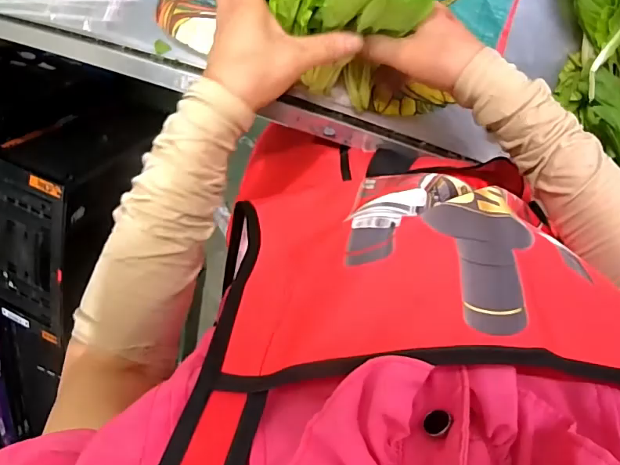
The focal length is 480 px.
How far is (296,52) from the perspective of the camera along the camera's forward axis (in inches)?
12.53

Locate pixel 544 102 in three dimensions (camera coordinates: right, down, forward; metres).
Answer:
(0.160, -0.087, 0.294)

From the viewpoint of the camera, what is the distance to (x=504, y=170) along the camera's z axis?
1.290 ft

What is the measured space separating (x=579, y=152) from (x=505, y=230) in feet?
0.408

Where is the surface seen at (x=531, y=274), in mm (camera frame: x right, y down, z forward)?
(95, 20, 192)

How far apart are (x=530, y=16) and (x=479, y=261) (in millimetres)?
321

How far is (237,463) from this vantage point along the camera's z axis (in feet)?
0.523

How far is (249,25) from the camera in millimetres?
311

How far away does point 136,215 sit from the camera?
0.987ft

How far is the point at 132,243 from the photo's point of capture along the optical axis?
0.989 feet

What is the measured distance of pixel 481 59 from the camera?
0.298 m

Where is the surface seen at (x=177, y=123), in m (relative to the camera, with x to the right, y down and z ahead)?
(-0.089, -0.071, 0.309)

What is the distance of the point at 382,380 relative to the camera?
15.6cm

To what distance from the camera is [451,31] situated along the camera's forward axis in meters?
0.308

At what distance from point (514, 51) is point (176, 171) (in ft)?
1.054
